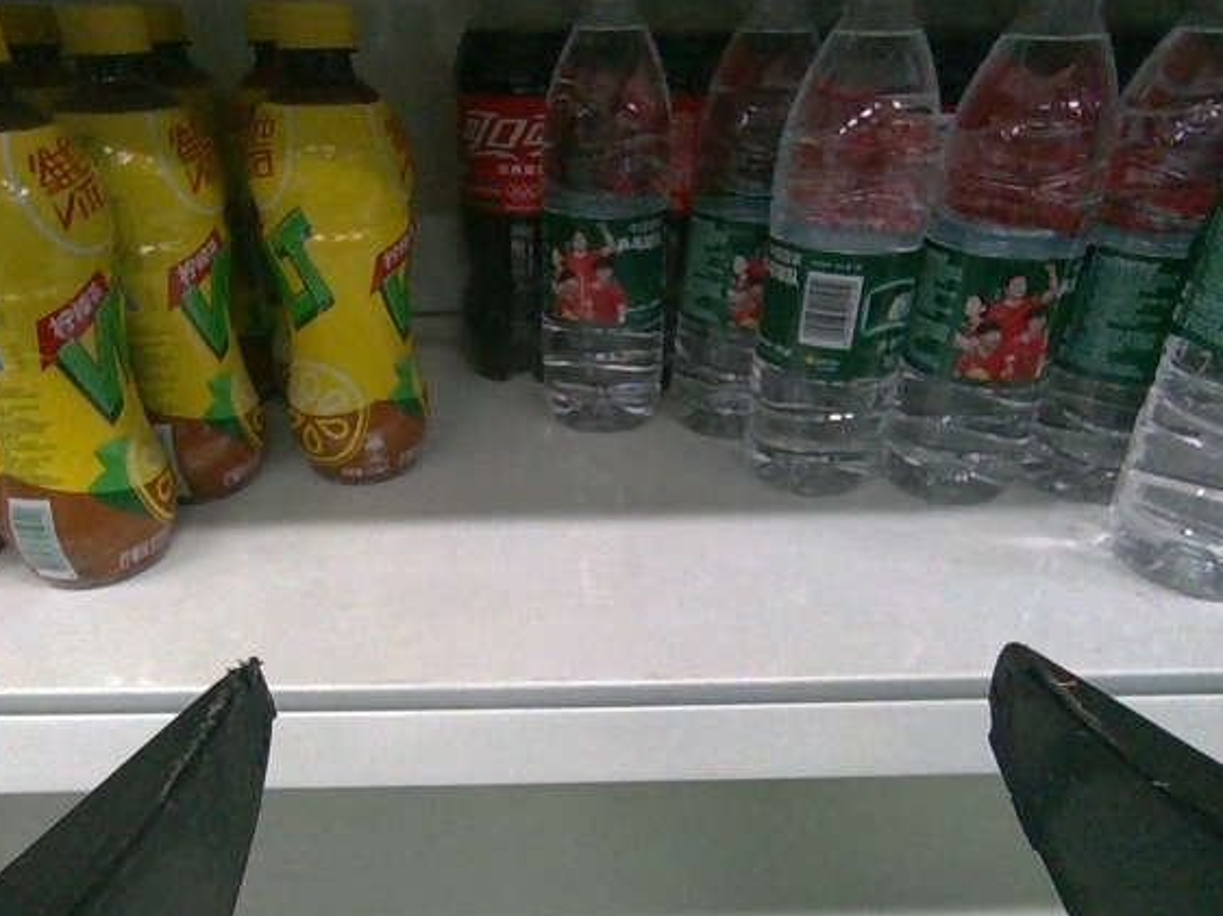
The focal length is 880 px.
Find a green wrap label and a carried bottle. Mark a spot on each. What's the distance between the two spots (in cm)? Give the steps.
Green wrap label: pixel (834, 323), depth ≈ 36.6 cm
Carried bottle: pixel (1032, 127), depth ≈ 32.6 cm
Difference in the image plane ≈ 9.0 cm
Depth difference = 36.6 - 32.6 = 4.0 cm
Straight-line distance = √(difference in the image plane² + depth difference²) = √(9.0² + 4.0²) = 9.8 cm
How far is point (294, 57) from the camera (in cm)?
33.8
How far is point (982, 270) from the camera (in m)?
0.351
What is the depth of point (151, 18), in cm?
33.6
